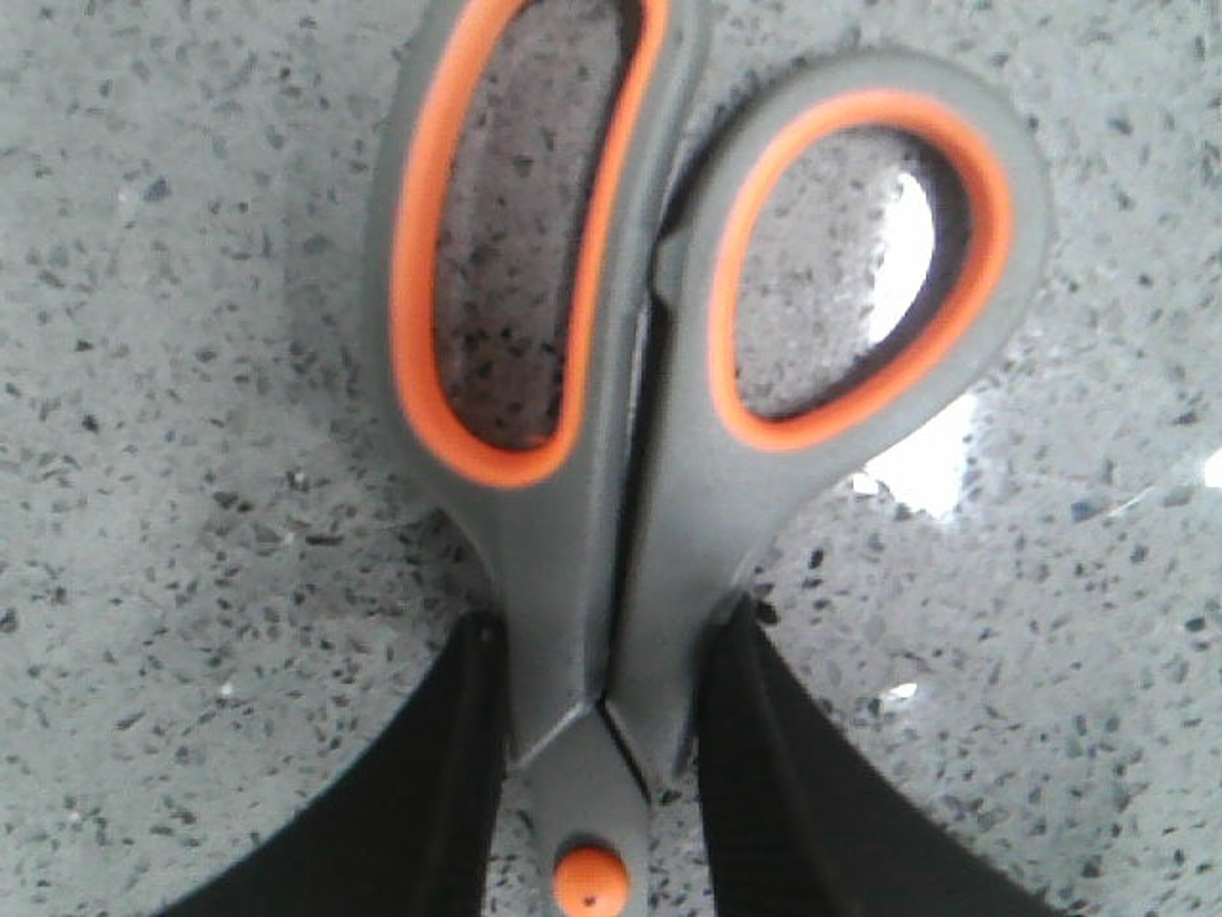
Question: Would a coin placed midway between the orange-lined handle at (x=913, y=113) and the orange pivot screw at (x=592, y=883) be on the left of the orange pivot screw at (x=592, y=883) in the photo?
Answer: No

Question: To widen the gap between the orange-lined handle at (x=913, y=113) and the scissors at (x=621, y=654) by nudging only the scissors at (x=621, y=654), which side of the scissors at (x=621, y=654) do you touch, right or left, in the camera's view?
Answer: Right

